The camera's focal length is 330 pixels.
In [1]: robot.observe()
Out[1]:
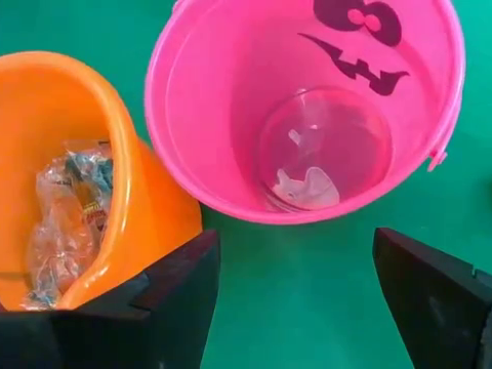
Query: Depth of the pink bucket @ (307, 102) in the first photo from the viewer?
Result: 0.268 m
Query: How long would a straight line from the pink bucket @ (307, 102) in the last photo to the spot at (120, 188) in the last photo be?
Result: 0.176 m
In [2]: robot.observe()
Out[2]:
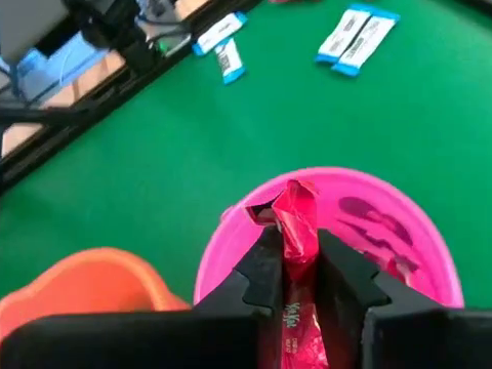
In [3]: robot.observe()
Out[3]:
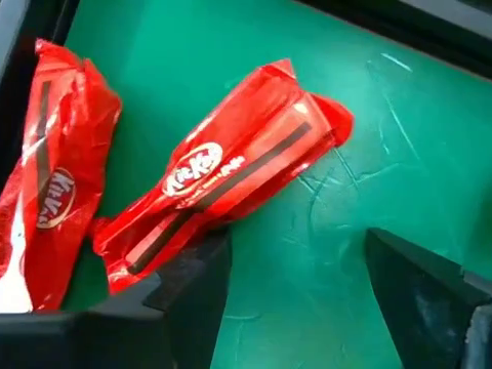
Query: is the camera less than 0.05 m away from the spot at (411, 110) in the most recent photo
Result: no
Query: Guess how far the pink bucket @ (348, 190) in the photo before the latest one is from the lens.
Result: 0.211 m
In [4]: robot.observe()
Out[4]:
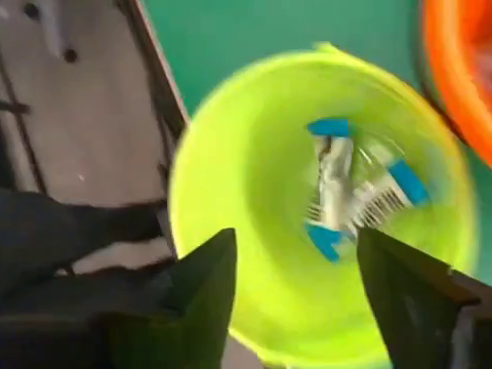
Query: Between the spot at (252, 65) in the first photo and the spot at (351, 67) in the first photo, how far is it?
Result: 0.071 m
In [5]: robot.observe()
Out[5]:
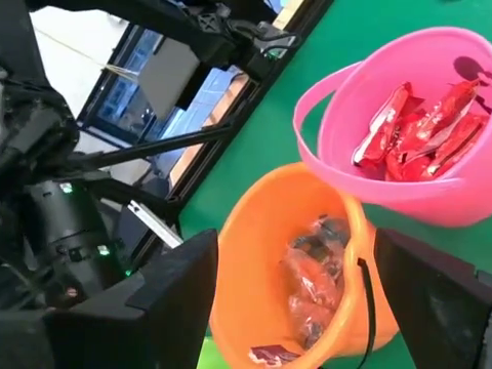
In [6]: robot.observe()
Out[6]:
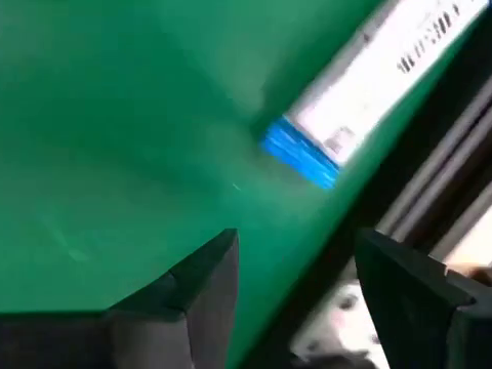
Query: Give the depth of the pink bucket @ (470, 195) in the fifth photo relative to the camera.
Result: 0.217 m
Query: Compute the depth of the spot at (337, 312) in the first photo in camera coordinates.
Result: 0.224 m
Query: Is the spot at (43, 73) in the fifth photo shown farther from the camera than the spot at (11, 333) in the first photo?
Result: yes
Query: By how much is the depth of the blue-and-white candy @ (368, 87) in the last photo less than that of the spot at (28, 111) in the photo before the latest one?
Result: 0.178 m
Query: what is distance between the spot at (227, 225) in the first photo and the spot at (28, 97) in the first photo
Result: 0.154 m
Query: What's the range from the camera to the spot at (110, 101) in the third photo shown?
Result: 0.100 m
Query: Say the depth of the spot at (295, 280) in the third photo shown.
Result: 0.107 m
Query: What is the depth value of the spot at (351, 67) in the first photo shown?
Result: 0.233 m
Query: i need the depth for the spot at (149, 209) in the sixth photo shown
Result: 0.117 m
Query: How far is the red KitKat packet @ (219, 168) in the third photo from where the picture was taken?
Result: 0.089 m
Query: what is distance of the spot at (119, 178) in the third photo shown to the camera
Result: 0.108 m
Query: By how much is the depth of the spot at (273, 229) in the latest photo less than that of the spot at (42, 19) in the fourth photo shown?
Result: 1.515 m
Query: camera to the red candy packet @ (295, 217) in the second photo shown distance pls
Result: 0.093 m
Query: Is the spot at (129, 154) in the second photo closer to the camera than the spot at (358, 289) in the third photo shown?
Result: no
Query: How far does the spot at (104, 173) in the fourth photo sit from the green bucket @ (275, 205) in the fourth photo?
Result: 1.510 m
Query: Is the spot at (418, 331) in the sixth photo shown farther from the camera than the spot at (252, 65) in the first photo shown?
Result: no
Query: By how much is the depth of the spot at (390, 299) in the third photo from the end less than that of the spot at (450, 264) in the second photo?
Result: 0.070 m
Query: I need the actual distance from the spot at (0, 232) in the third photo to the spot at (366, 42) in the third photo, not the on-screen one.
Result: 0.120 m
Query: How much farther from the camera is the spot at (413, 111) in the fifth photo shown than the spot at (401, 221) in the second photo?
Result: 0.096 m
